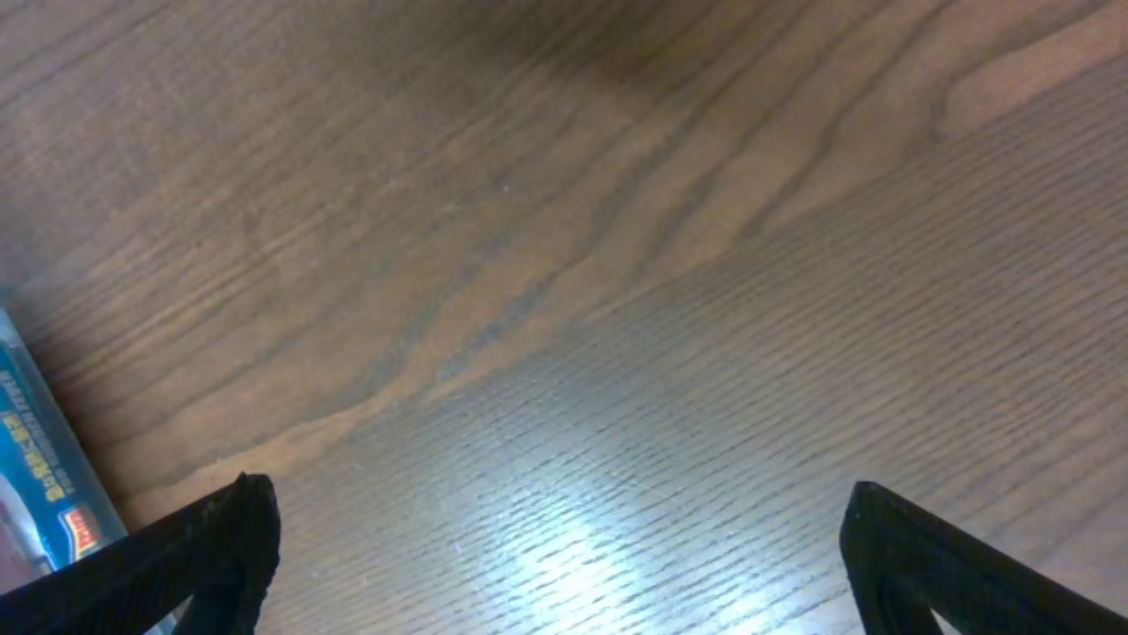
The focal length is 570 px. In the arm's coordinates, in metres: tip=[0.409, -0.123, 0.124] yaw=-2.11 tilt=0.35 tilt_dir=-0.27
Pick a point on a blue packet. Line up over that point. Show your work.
Blue packet: at (60, 521)
Where the gripper would land: (593, 372)
Offset right in the image ≈ -0.221 m
Offset up in the image ≈ -0.066 m
Image right, in the arm's axes = (cos(yaw), sin(yaw)) = (cos(-2.11), sin(-2.11)) = (-0.513, -0.858)
Image up, in the arm's axes = (-sin(yaw), cos(yaw)) = (0.858, -0.513)
Move = offset right × image right + offset up × image up = -0.221 × (-0.513, -0.858) + (-0.066) × (0.858, -0.513) = (0.057, 0.223) m
New position = tip + move = (0.409, -0.123) + (0.057, 0.223) = (0.466, 0.100) m
Distance to move = √(0.057² + 0.223²) = 0.230 m
Lined up before the move (within 0.02 m)? 0.230 ≥ 0.02, so no
